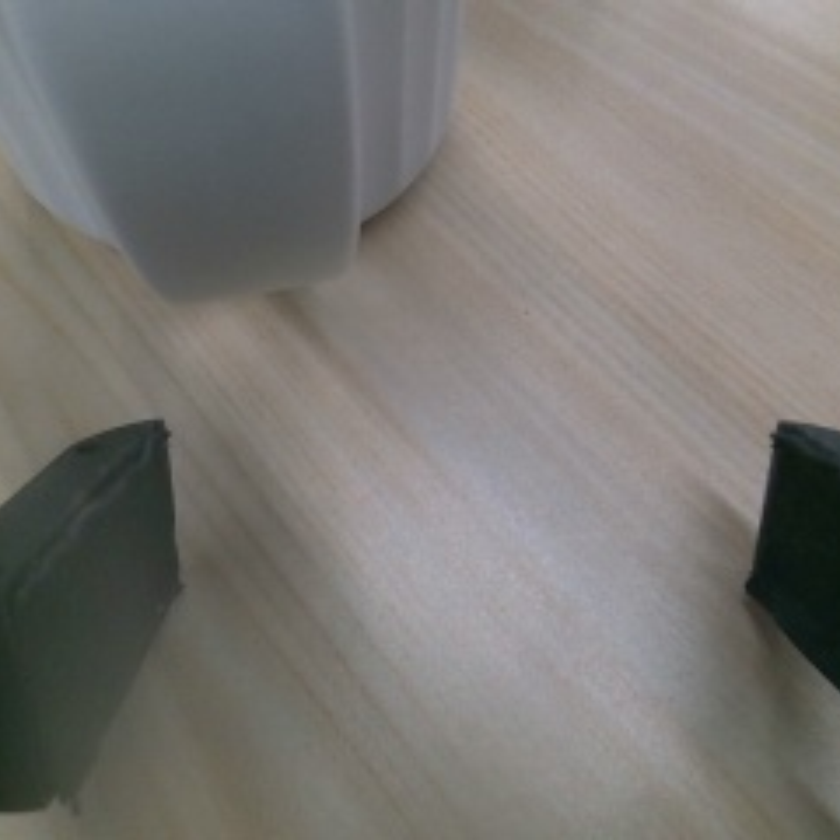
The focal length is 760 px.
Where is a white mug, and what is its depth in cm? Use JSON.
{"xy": [215, 127], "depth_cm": 5.2}
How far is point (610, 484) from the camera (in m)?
0.110
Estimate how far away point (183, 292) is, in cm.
7.0
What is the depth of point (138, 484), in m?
0.079
